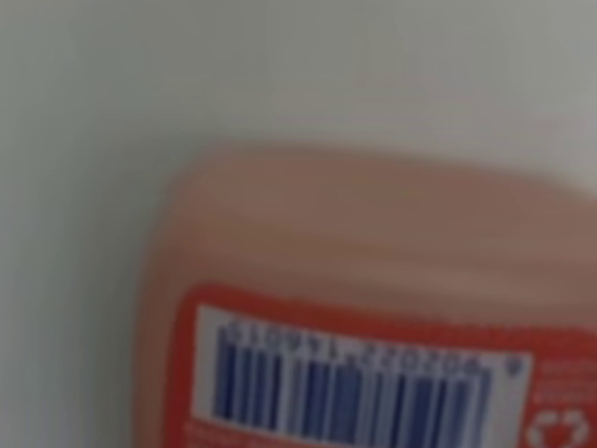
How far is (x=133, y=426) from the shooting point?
0.460ft

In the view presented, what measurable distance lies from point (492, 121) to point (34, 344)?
0.208 ft

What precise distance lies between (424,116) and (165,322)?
0.123 feet

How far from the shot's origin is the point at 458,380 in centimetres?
11.9

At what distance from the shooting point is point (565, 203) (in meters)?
0.133

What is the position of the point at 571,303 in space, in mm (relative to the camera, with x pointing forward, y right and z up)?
(120, 28, -8)

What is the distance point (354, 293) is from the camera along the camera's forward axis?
0.393 feet

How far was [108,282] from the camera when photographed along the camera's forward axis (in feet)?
0.465

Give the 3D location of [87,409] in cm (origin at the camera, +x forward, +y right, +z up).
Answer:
(14.8, -2.8, -2.4)

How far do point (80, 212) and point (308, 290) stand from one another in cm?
3.4

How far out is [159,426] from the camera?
0.434 ft

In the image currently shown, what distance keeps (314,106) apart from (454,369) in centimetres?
3.5

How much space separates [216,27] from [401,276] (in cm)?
3.5

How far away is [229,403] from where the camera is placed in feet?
0.410

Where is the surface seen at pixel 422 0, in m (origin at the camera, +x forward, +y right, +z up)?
(0.127, 0.013, 0.024)

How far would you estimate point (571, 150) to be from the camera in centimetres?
13.2

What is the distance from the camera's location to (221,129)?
13.4cm

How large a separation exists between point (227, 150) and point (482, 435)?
0.144 feet
